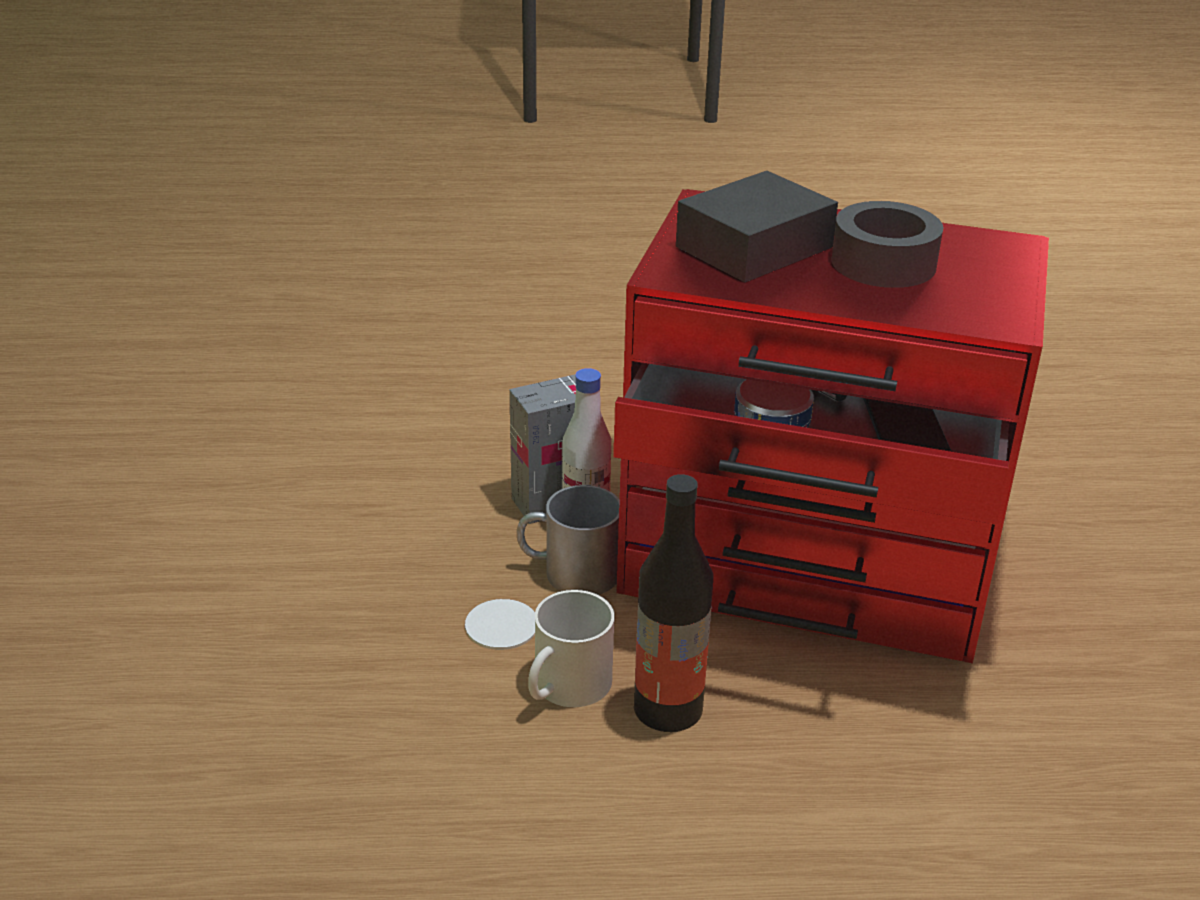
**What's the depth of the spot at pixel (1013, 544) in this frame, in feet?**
6.0 feet

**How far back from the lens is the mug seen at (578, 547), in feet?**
5.5 feet

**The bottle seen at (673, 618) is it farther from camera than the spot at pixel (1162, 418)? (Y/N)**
N

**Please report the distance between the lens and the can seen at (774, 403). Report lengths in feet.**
5.0 feet

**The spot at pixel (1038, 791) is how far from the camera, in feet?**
4.8 feet

